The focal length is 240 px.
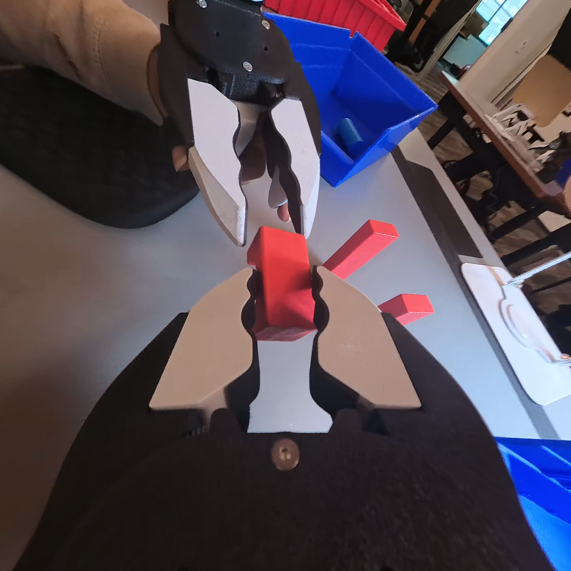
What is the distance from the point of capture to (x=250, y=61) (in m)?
0.145

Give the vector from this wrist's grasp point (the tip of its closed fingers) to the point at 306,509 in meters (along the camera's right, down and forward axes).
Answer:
(0.004, 0.048, -0.102)

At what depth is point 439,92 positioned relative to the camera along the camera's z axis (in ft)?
15.499

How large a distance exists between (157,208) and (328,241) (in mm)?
193

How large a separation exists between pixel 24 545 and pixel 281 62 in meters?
0.297

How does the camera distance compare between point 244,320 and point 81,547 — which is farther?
point 244,320

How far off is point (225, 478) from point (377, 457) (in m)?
0.030

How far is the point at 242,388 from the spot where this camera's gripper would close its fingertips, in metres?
0.085

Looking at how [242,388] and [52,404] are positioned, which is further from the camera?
[52,404]

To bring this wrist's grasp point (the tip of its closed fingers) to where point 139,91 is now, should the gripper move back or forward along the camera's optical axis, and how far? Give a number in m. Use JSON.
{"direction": "forward", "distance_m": 0.063}

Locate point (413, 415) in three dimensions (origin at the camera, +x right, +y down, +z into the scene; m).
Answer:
(0.032, 0.033, 0.060)

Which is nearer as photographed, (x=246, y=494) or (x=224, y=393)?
(x=246, y=494)

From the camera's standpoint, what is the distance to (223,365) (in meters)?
0.073

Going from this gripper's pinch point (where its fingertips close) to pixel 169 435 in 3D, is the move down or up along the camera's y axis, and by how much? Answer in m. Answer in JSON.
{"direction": "down", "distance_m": 0.043}

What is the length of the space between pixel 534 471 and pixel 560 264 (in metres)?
4.130

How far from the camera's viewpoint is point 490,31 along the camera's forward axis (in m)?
4.186

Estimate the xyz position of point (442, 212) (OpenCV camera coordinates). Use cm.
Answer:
(32.1, -14.9, 49.0)

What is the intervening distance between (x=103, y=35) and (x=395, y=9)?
6250mm

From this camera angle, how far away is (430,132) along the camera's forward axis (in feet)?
11.134

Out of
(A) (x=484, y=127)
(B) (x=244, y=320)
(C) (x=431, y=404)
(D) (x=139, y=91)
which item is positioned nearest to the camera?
(C) (x=431, y=404)

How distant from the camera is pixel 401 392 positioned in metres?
0.065

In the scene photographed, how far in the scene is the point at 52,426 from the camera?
13.5 centimetres

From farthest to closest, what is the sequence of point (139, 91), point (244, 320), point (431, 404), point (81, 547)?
point (139, 91) → point (244, 320) → point (431, 404) → point (81, 547)

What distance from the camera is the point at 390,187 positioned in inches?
17.49

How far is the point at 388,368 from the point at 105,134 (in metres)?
0.290

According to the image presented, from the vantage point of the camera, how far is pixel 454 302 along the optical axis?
0.359 m

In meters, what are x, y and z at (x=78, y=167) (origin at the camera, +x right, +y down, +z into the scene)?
(-0.165, -0.094, 0.191)
